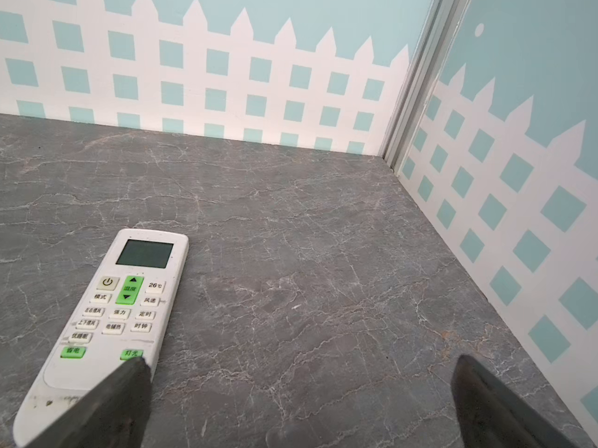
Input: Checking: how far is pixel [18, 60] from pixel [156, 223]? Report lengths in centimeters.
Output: Approximately 30.4 cm.
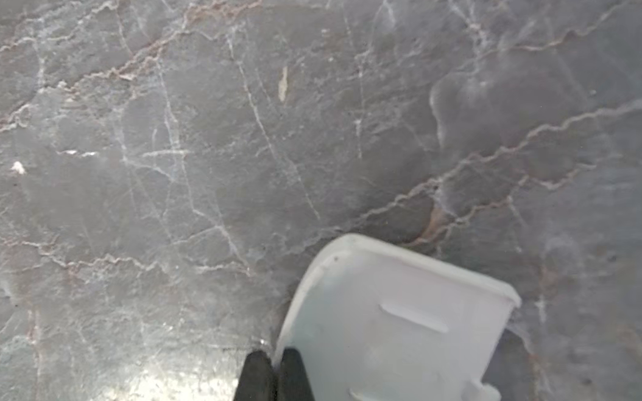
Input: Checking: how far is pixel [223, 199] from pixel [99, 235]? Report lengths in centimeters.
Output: Approximately 4.0 cm.
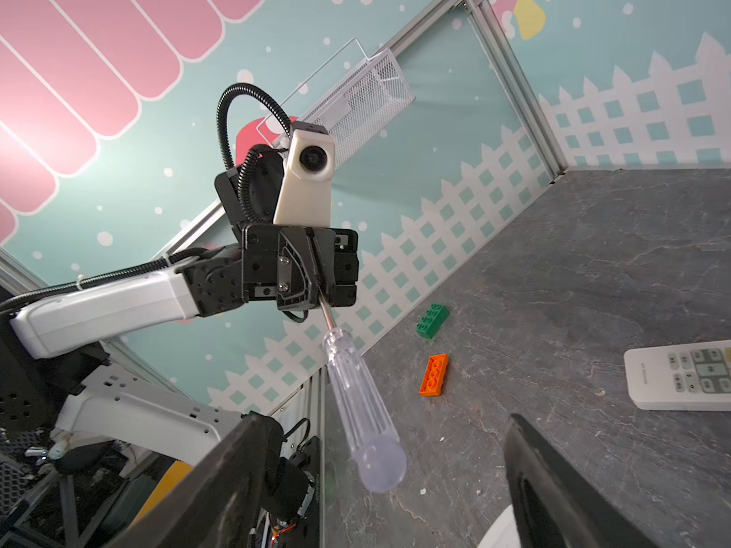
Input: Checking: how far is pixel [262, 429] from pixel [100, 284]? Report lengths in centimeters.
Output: Approximately 36.7 cm.
